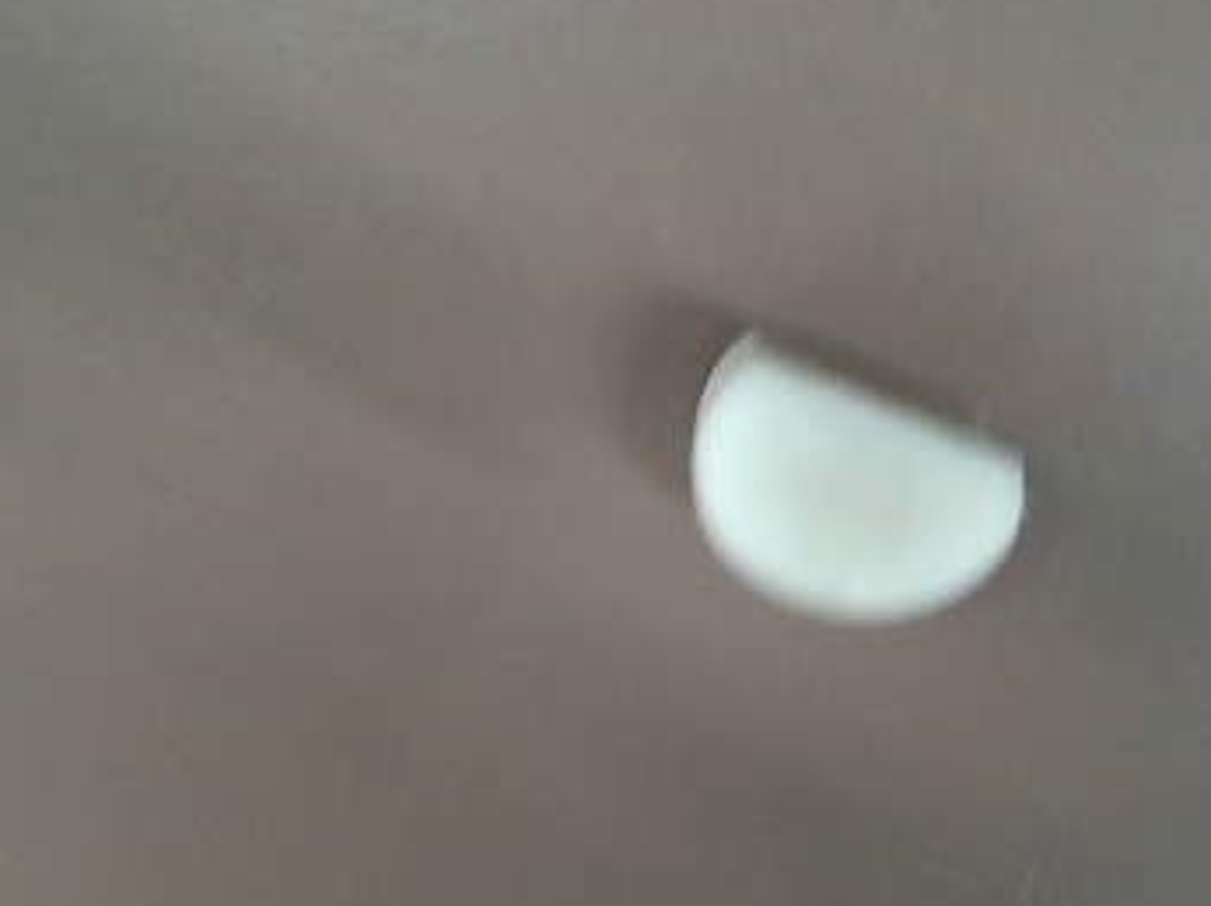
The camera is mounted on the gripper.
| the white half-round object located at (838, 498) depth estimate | 24.7 centimeters |
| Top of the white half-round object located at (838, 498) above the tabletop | 3.9 centimeters |
